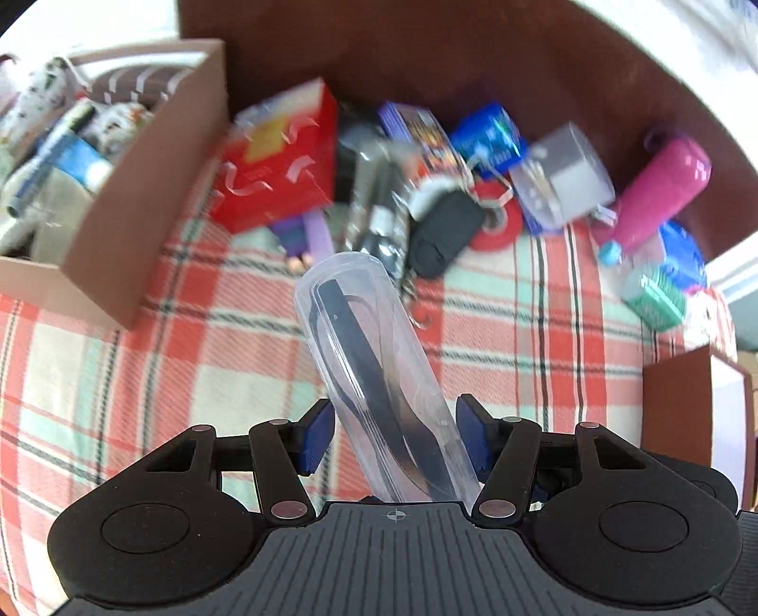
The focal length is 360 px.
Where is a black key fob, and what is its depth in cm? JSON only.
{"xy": [454, 221], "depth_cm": 30.7}
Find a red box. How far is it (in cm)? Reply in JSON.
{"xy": [277, 167], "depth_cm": 24.7}
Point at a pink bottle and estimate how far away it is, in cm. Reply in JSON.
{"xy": [677, 174], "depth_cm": 26.1}
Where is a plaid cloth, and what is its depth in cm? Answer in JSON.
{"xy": [527, 330], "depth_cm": 34.0}
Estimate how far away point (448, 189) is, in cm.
30.8
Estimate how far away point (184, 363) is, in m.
0.247
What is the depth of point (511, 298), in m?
0.346
